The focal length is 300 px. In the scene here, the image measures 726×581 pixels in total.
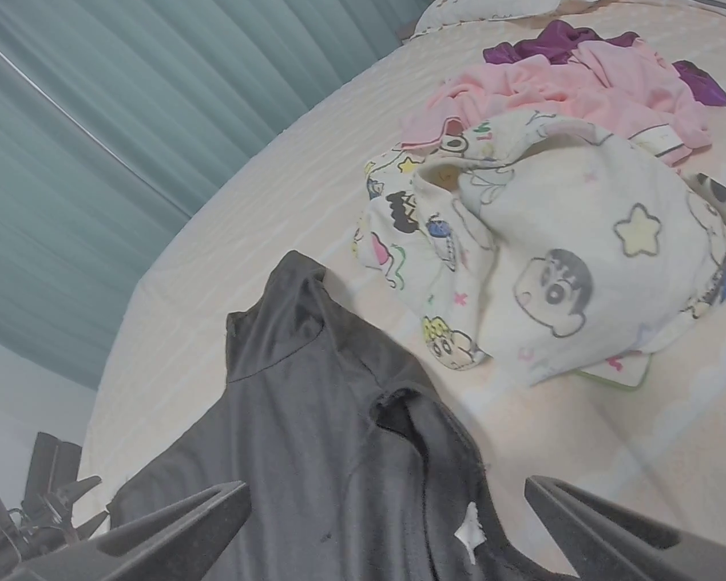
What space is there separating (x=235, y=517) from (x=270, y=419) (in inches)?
6.78

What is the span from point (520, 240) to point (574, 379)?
0.08 metres

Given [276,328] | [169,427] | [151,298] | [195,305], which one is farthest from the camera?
[151,298]

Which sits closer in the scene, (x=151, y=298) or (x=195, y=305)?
(x=195, y=305)

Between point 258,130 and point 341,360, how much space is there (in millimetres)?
1445

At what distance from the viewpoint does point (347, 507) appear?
0.15 meters

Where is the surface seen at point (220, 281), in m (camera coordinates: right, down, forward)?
(-0.246, -0.021, 0.490)

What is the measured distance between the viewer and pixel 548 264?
0.12 m

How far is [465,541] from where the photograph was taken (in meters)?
0.11

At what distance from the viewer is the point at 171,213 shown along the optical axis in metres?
1.38

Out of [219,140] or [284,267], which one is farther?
[219,140]

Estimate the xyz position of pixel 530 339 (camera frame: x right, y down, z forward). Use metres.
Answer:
(0.080, 0.021, 0.127)

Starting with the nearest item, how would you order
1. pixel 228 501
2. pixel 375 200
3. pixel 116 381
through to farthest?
pixel 228 501 → pixel 375 200 → pixel 116 381

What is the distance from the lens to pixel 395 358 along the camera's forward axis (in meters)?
0.19

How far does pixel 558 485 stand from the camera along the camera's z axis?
6.6cm

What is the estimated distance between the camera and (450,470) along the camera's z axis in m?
0.14

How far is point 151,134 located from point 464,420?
162.7 cm

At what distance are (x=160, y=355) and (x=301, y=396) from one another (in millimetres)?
429

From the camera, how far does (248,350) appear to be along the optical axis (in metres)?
0.30

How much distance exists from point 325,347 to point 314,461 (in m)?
0.09

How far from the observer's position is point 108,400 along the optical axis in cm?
60.8

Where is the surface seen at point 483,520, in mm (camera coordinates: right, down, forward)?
(53, 101, 101)

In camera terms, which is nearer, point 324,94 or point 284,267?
point 284,267
